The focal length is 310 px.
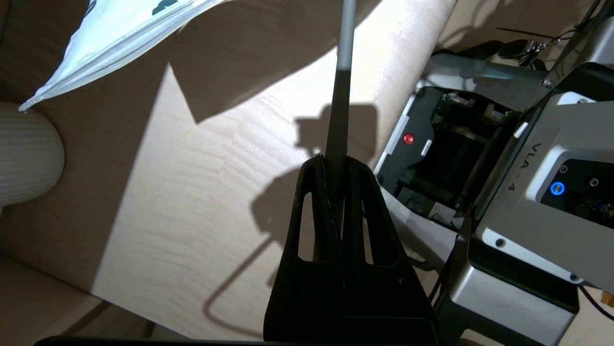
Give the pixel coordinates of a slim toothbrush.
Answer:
(342,72)

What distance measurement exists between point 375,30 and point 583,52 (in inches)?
10.11

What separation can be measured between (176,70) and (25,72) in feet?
0.455

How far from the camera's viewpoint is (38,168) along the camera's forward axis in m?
0.261

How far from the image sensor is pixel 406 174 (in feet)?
2.790

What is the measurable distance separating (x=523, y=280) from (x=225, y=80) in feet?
1.326

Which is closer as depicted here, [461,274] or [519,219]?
[519,219]

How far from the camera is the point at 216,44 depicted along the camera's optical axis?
0.267 meters

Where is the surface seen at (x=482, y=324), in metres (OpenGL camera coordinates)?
(0.216, -0.182, -0.381)

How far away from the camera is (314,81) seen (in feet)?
0.881

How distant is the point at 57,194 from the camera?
0.970ft

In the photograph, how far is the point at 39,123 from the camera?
0.268m

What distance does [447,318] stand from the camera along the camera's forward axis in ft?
1.270

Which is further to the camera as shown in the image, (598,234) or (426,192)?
(426,192)

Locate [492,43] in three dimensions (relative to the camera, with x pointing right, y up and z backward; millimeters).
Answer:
(437, 312, -727)

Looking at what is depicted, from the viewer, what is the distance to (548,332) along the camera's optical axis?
37.2 centimetres

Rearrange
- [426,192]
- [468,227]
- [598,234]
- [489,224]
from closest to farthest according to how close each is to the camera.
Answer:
[598,234]
[489,224]
[468,227]
[426,192]

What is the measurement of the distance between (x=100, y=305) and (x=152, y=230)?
98 mm
